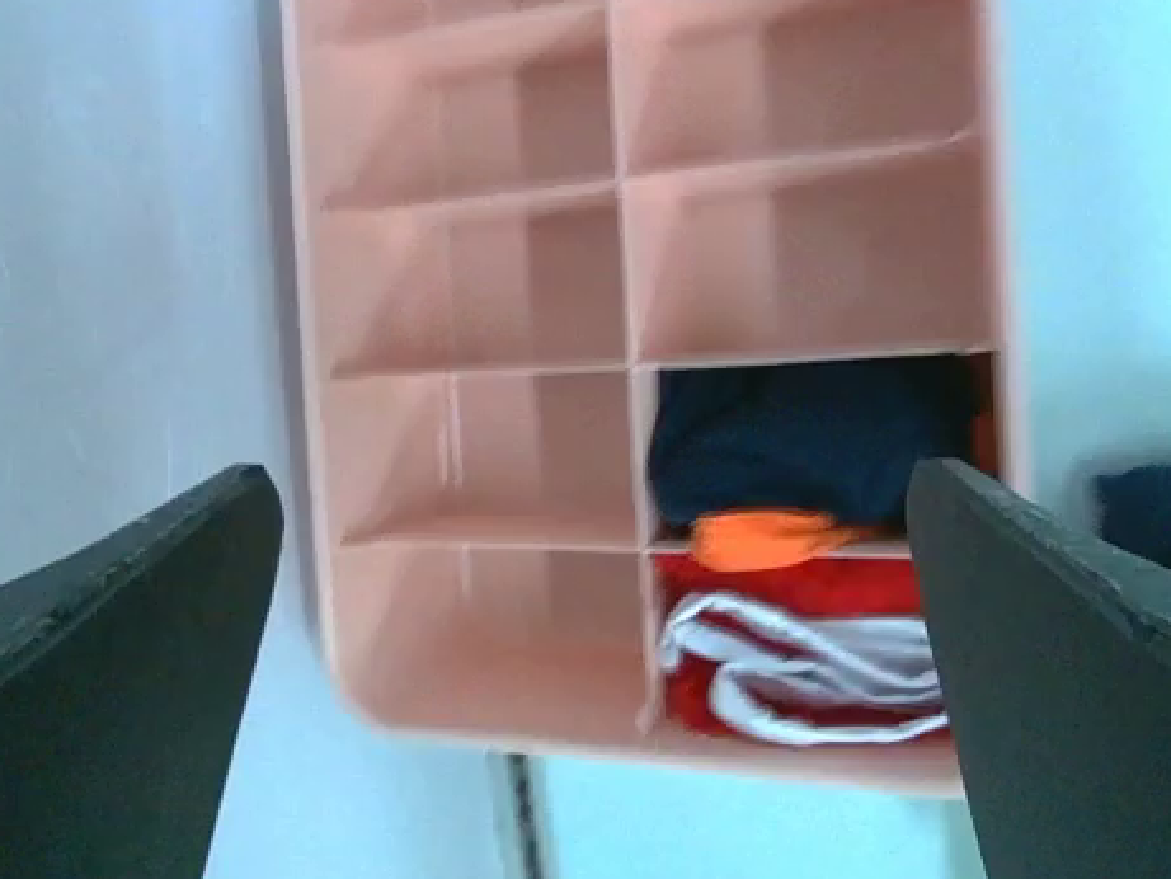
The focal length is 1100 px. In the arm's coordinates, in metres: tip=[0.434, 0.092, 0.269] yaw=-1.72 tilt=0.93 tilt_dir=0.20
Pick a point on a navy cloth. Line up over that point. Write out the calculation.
Navy cloth: at (778, 435)
Where the gripper would land: (897, 396)
Offset right in the picture ≈ -0.036 m
Offset up in the picture ≈ -0.012 m
Picture right, in the arm's axes = (cos(yaw), sin(yaw)) = (cos(-1.72), sin(-1.72)) = (-0.149, -0.989)
Picture up, in the arm's axes = (-sin(yaw), cos(yaw)) = (0.989, -0.149)
Move = offset right × picture right + offset up × picture up = -0.036 × (-0.149, -0.989) + (-0.012) × (0.989, -0.149) = (-0.007, 0.037) m
Goal = tip + move = (0.434, 0.092) + (-0.007, 0.037) = (0.427, 0.129) m
Length of the move = √((-0.007)² + 0.037²) = 0.038 m
Lined up before moving (within 0.02 m)? 0.038 ≥ 0.02, so no
